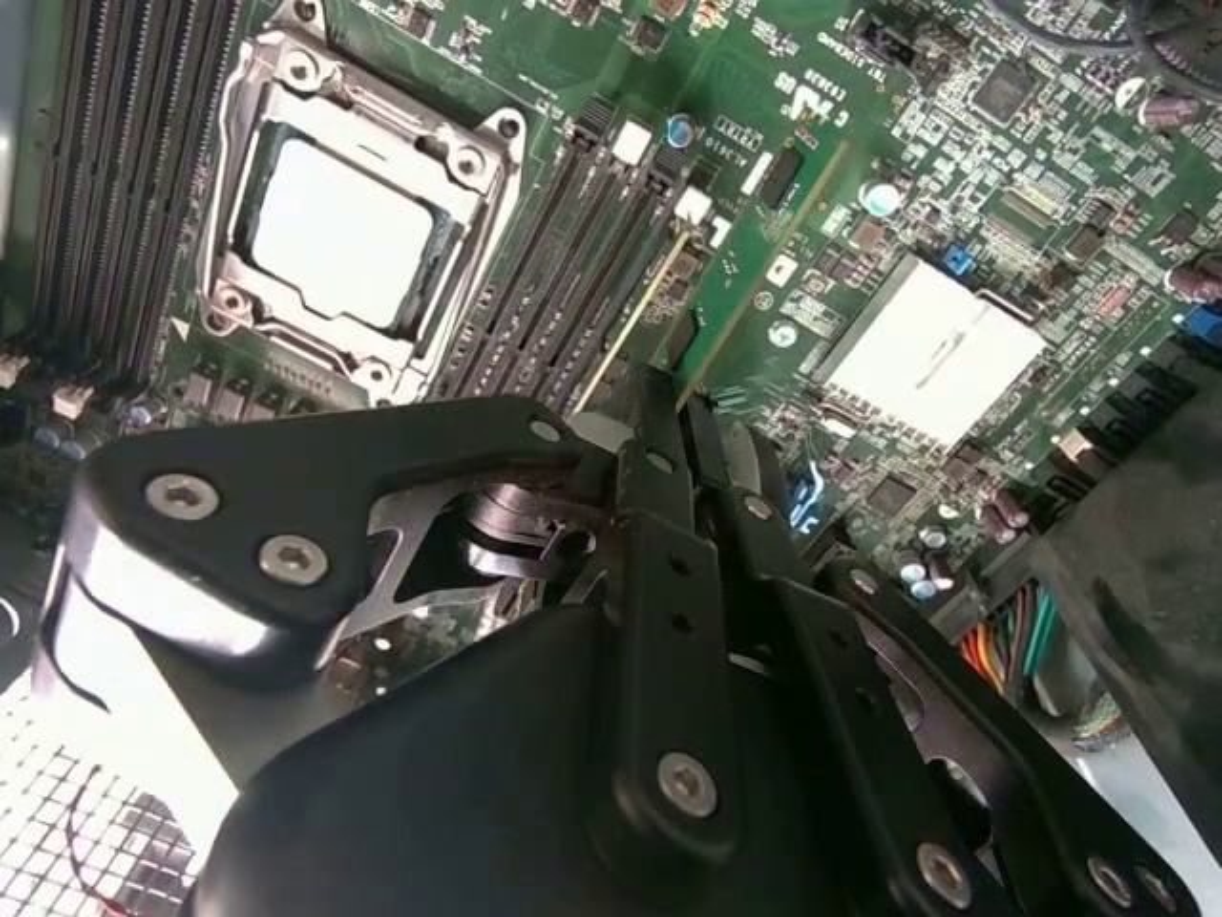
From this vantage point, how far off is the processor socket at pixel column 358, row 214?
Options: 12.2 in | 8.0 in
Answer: 8.0 in
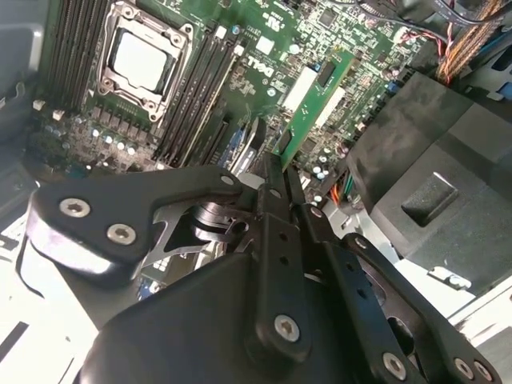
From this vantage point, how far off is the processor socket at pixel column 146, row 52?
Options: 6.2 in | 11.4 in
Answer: 11.4 in
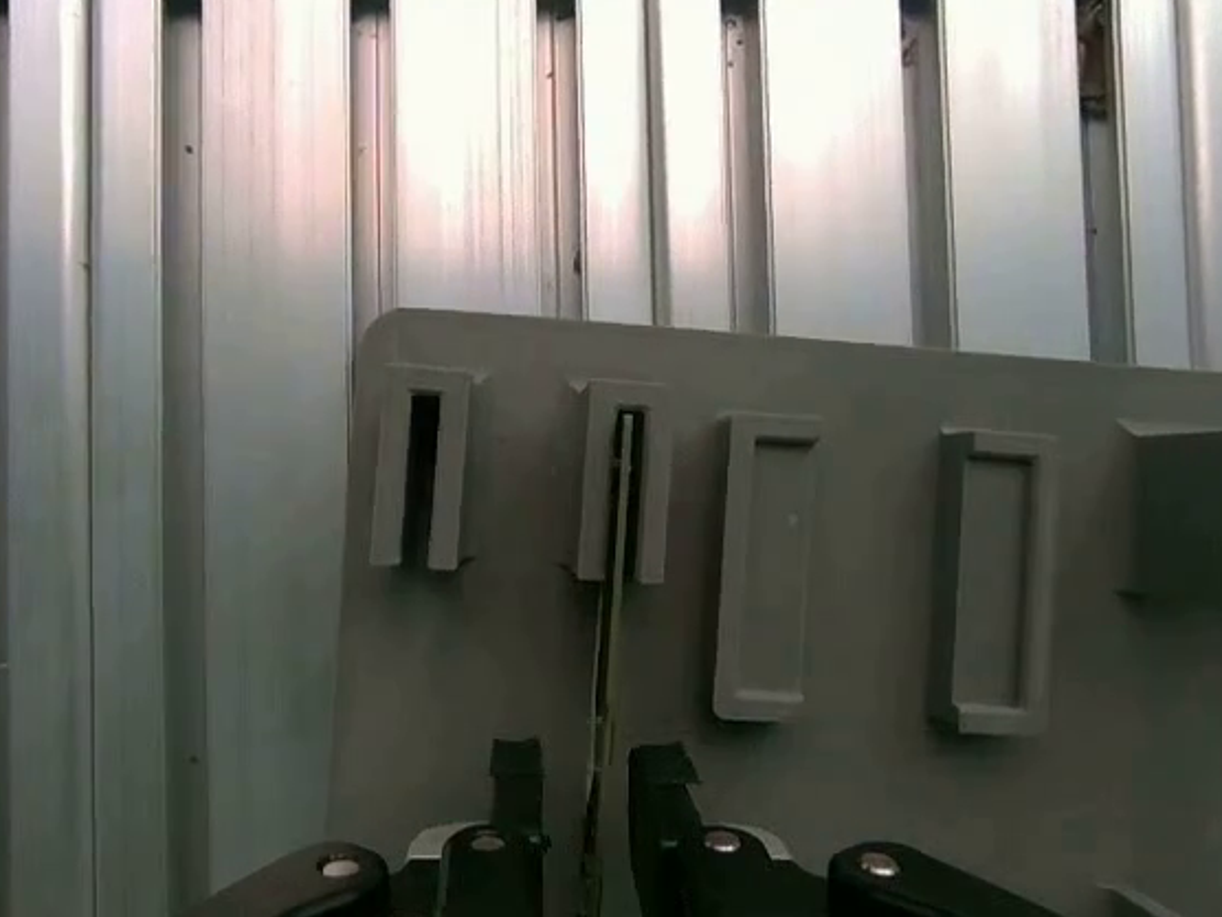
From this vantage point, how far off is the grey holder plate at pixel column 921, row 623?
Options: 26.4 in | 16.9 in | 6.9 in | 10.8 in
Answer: 6.9 in
